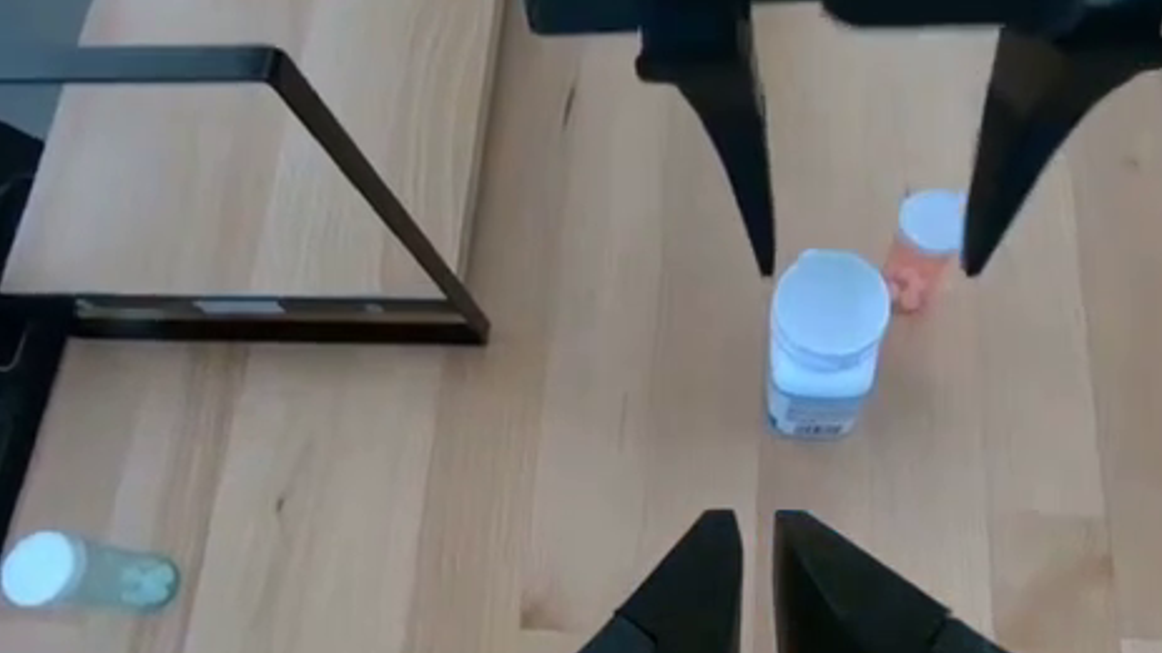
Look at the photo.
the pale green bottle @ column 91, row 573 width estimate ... 2.5 centimeters
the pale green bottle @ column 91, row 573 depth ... 29.3 centimeters
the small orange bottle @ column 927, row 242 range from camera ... 30.0 centimeters
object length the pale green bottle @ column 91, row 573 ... 6.4 centimeters
